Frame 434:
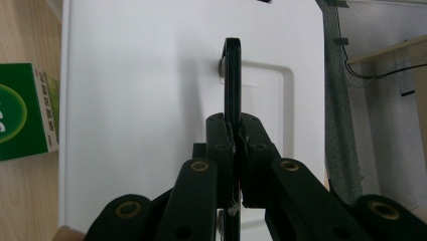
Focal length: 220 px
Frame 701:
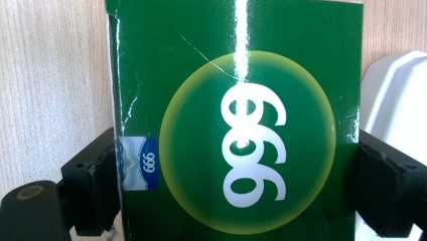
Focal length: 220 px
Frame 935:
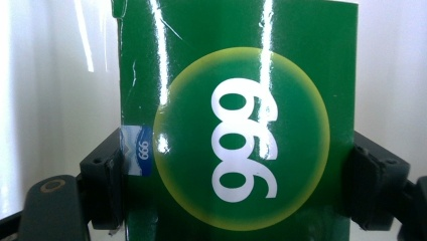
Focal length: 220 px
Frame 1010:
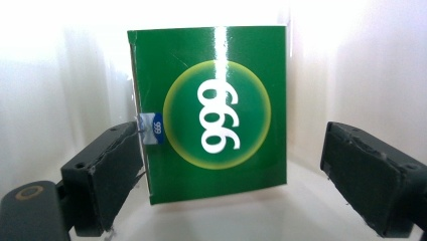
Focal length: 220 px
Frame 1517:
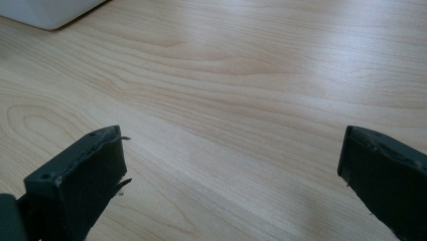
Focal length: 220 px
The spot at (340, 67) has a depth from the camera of 0.17 m.
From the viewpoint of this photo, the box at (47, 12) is 0.22 m away.
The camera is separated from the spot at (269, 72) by 0.17 m.
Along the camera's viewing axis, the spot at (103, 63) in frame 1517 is 0.19 m out.
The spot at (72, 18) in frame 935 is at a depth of 0.18 m.
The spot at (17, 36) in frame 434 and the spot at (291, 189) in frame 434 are 0.34 m apart.
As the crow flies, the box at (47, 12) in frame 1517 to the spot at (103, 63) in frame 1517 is 0.09 m.
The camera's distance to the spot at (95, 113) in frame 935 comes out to 0.19 m.
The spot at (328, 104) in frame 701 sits 0.06 m from the camera.
